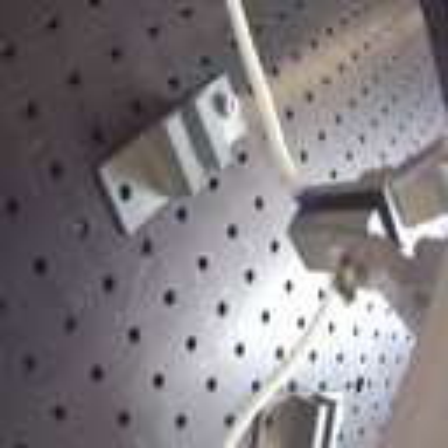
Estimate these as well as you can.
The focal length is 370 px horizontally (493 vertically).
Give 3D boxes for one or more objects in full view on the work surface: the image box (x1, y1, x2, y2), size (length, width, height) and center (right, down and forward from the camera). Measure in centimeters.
- silver metal bracket: [98, 74, 245, 234], [8.8, 3.2, 2.8], [-1.7, -3.0, 18.4] cm

